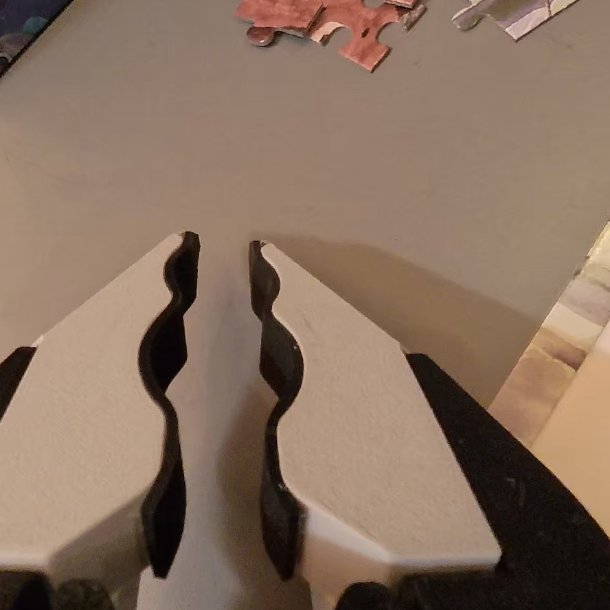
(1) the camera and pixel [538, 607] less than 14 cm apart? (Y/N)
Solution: Y
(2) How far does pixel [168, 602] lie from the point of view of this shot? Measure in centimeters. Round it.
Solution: It's roughly 14 cm from the lens.
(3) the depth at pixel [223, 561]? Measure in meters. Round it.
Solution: Close to 0.14 m.
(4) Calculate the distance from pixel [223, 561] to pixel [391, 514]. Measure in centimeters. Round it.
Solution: Looks like 9 cm.
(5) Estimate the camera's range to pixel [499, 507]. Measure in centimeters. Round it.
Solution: Approximately 7 cm.
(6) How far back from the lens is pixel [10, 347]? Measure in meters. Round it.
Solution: It's roughly 0.16 m from the lens.
